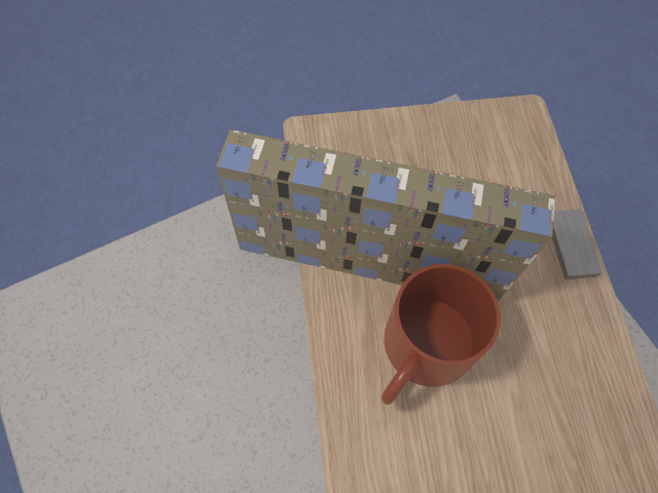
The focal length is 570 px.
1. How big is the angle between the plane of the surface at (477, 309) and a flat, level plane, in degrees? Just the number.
90
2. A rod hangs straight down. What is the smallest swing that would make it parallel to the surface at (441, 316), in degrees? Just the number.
90
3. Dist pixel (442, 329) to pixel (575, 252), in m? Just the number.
0.15
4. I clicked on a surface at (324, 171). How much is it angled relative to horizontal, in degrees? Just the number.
0
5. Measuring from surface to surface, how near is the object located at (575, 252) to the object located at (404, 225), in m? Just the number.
0.06
